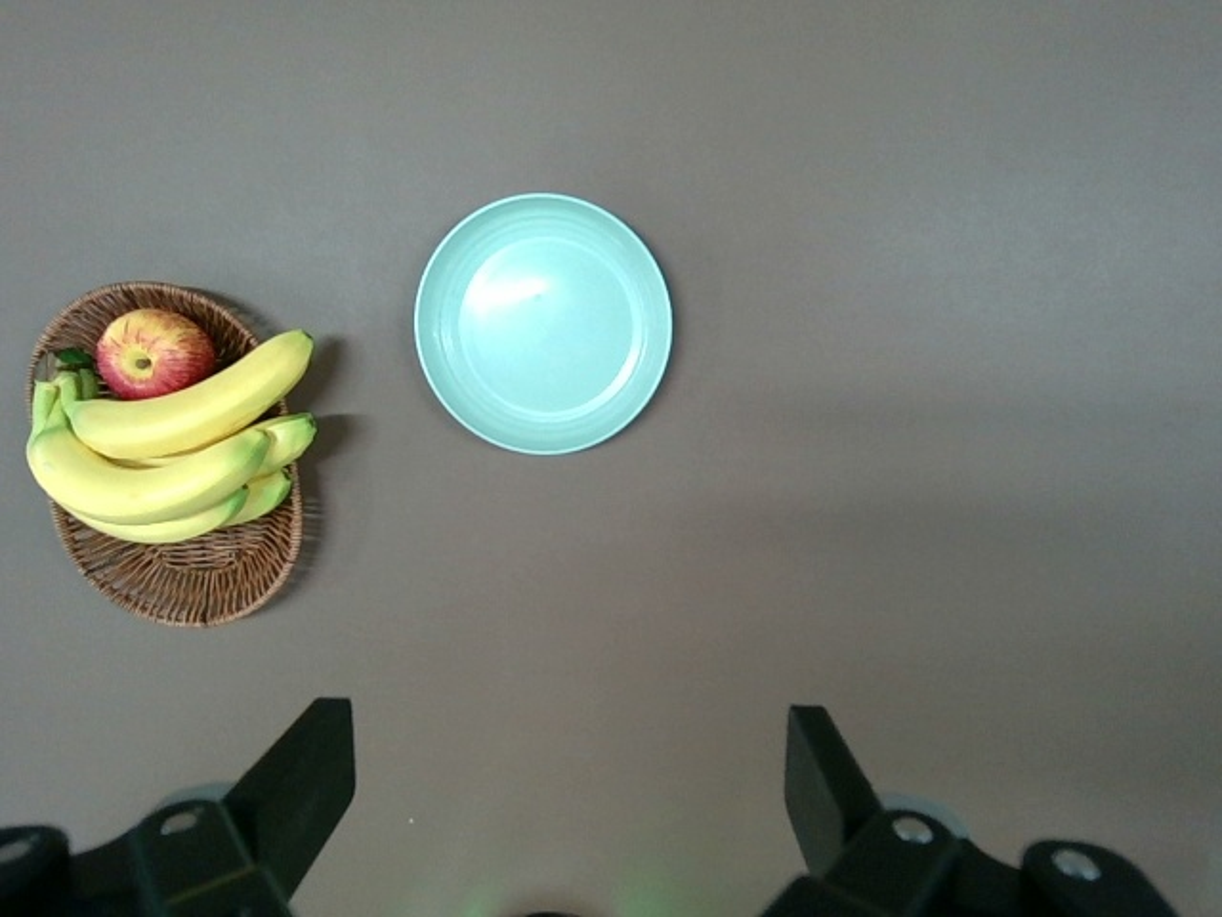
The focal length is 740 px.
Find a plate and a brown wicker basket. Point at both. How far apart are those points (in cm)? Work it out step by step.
Plate: pixel (541, 300), depth ≈ 58.4 cm
Brown wicker basket: pixel (205, 581), depth ≈ 62.4 cm
Difference across the image ≈ 36.9 cm
Depth difference = 62.4 - 58.4 = 4.0 cm
Straight-line distance = √(difference across the image² + depth difference²) = √(36.9² + 4.0²) = 37.1 cm
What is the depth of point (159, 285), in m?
0.555
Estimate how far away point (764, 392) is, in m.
0.600
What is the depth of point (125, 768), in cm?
67.5
